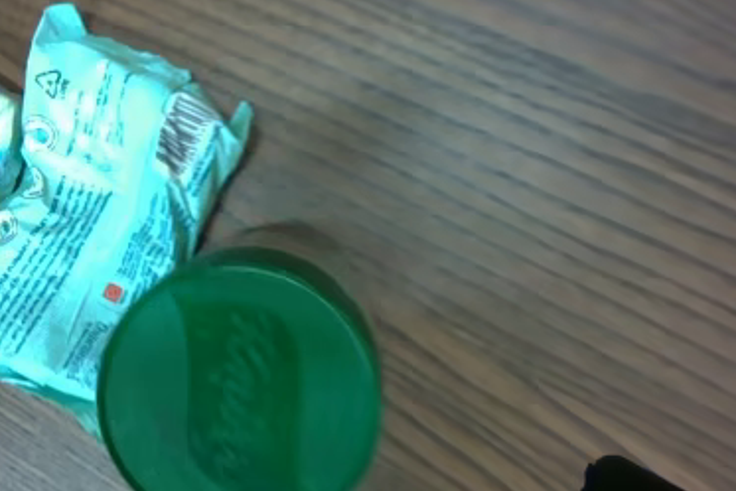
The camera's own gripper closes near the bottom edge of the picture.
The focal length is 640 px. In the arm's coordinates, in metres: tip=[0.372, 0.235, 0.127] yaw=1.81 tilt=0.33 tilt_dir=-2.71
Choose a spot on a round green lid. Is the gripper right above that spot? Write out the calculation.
Round green lid: pixel (239, 399)
Going straight down, the gripper lands at: (295, 386)
Gap right in the picture: about -0.013 m
Gap up in the picture: about -0.003 m
Picture right, in the arm's axes = (cos(yaw), sin(yaw)) = (cos(1.81), sin(1.81)) = (-0.237, 0.972)
Picture up, in the arm's axes = (-sin(yaw), cos(yaw)) = (-0.972, -0.237)
Move = gap right * picture right + gap up * picture up = -0.013 * (-0.237, 0.972) + (-0.003) * (-0.972, -0.237) = (0.006, -0.012) m
New position = tip + move = (0.372, 0.235) + (0.006, -0.012) = (0.378, 0.223) m
Length of the move = sqrt(0.006^2 + (-0.012)^2) = 0.013 m
Lined up (within 0.02 m)? 0.013 < 0.02, so yes
